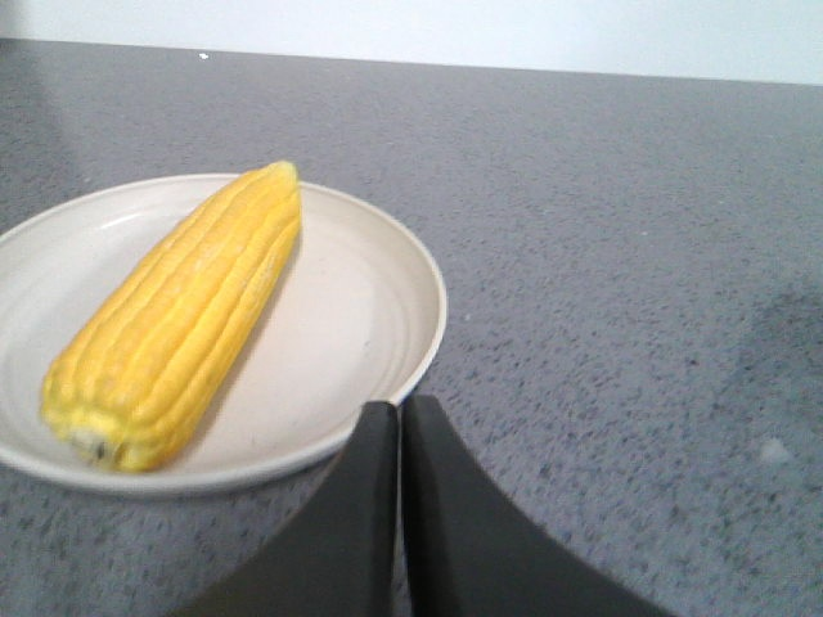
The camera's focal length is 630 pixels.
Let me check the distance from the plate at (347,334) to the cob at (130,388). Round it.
10 cm
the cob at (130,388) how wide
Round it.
5 cm
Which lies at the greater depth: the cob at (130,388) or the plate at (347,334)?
the plate
